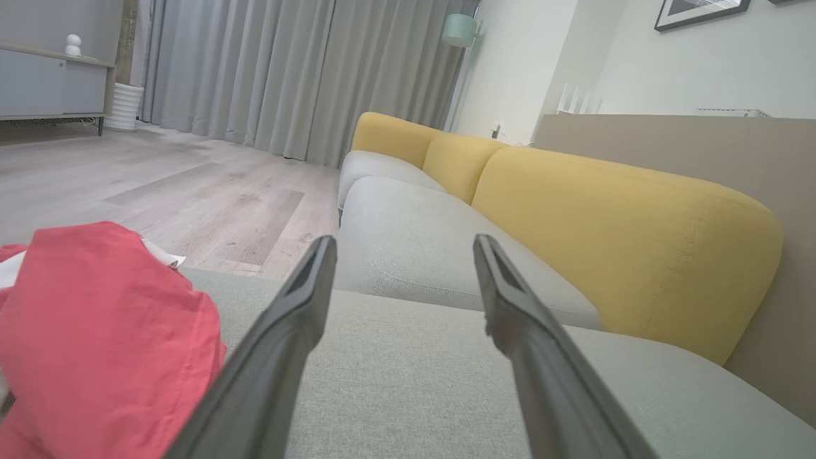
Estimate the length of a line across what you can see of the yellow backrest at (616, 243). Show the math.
Real span ≈ 108.2 cm
Endpoints: (473, 201), (767, 288)
Apparent span = √((767 − 473)² + (288 − 201)²) = 307 px
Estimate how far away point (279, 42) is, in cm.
328.2
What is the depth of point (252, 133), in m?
3.46
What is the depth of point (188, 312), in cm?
23.8
